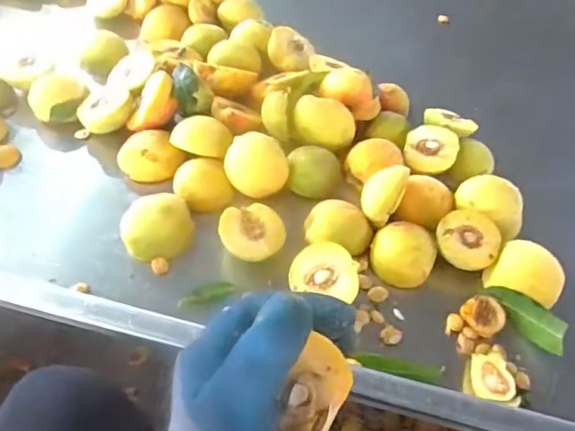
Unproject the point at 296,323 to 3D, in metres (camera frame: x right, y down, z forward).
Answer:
(0.004, 0.054, 0.265)

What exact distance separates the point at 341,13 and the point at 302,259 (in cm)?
47.2

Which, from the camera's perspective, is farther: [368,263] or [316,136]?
[316,136]

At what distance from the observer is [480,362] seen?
0.420 metres

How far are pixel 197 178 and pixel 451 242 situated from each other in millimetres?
240

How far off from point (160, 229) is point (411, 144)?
0.876ft

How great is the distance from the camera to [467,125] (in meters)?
0.557

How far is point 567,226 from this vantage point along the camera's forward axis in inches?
20.50

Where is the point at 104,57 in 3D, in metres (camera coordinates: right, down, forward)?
(-0.212, -0.183, 0.611)

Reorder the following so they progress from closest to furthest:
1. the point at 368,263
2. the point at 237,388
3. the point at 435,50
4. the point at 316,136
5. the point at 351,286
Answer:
the point at 237,388 → the point at 351,286 → the point at 368,263 → the point at 316,136 → the point at 435,50

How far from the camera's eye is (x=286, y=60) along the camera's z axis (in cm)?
60.9

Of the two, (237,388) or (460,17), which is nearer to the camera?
(237,388)

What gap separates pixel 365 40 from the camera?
0.712 metres

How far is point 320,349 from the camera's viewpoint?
0.910 feet

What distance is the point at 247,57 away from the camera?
0.619 m

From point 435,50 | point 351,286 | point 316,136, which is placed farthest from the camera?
point 435,50

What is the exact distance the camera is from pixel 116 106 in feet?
1.827

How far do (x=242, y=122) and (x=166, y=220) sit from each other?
0.450 feet

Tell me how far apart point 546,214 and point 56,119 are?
20.29 inches

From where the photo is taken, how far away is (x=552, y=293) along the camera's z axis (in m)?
0.452

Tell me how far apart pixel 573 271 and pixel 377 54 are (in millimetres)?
354

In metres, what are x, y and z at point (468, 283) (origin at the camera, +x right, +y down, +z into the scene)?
(0.171, 0.065, 0.500)

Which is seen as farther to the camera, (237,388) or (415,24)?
(415,24)
